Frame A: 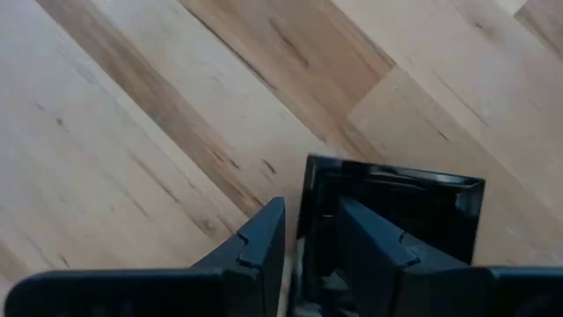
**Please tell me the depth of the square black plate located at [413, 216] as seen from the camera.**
Approx. 10.8 cm

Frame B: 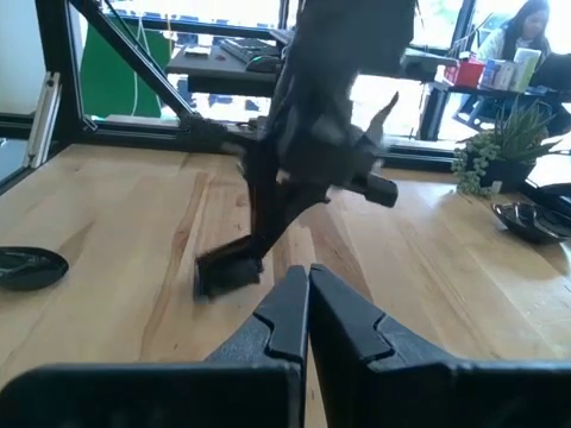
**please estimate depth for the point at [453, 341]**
Approx. 31.1 cm

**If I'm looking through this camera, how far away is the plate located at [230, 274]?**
Approx. 33.3 cm

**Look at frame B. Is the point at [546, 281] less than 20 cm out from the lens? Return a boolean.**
False

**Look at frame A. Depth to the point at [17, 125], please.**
Approx. 12.7 cm

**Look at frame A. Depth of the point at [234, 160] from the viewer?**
Approx. 12.0 cm

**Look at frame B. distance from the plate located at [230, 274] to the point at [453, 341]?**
Approx. 19.1 cm

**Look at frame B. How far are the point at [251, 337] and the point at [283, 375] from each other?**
Approx. 3.1 cm

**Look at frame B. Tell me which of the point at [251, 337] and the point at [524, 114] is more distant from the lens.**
The point at [524, 114]

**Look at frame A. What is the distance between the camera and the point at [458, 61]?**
Approx. 11.4 cm

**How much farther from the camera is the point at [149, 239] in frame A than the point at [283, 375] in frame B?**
8.9 cm

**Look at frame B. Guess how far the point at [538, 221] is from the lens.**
Approx. 49.4 cm

